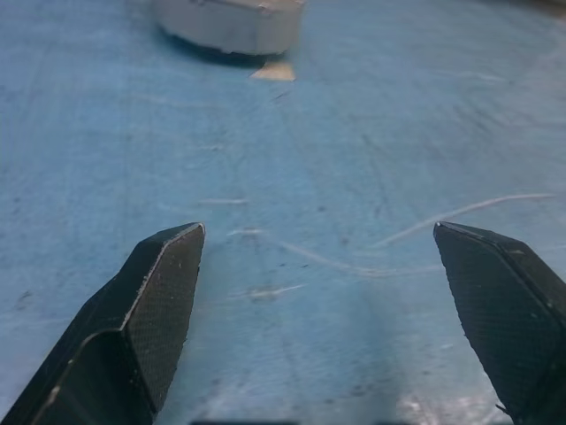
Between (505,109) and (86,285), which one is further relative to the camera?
(505,109)

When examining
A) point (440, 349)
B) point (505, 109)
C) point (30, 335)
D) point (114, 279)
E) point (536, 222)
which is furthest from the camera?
point (505, 109)

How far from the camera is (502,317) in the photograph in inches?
2.86

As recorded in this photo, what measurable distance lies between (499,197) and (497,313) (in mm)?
119

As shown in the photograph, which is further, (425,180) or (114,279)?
(425,180)

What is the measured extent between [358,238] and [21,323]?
109 millimetres

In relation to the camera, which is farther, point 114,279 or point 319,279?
point 319,279

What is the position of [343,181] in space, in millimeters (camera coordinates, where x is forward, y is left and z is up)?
(158, -27, 16)

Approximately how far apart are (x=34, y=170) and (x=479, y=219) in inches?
7.20

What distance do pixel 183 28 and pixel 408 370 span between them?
20.0 cm

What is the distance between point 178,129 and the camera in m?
0.158

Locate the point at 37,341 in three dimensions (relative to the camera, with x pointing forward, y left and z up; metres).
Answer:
(0.090, 0.063, -0.032)

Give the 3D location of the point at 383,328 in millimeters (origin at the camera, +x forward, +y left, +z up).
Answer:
(112, -32, -36)

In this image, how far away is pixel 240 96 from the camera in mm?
189

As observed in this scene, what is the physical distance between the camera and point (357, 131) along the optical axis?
0.189 meters

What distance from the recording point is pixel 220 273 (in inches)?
4.49

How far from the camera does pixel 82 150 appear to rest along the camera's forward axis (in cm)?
13.8

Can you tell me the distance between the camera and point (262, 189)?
143 millimetres

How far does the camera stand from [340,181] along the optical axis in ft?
0.516

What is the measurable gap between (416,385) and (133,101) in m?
0.165

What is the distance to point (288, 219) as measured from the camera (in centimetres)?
13.5

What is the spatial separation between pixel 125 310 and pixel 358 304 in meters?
0.077

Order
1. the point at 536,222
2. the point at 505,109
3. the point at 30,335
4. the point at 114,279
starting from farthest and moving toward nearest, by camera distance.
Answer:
the point at 505,109 → the point at 536,222 → the point at 30,335 → the point at 114,279
